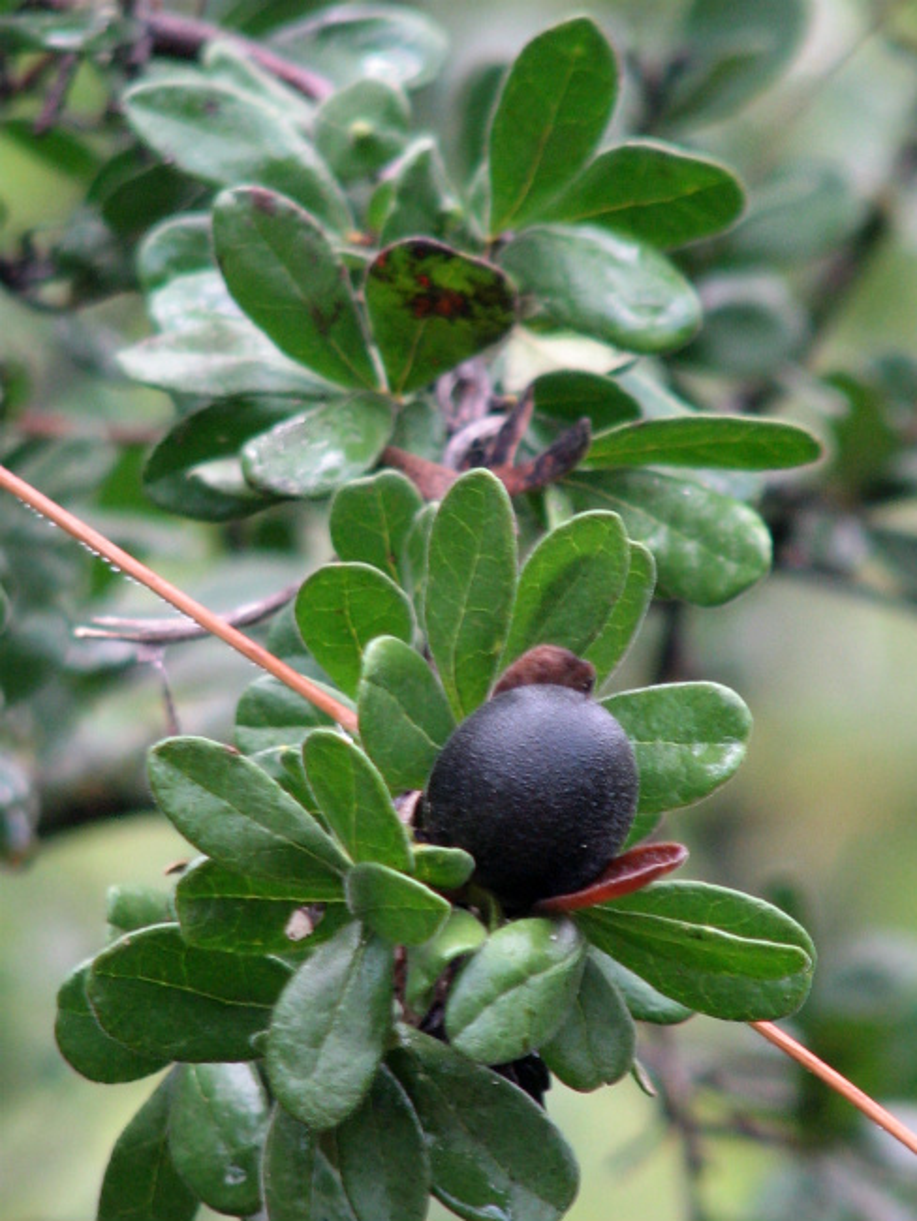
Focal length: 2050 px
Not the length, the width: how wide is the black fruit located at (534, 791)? Around 1.8 cm.
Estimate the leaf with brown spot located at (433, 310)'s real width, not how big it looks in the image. Around 1.4 cm.
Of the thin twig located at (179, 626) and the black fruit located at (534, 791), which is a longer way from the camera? The thin twig.
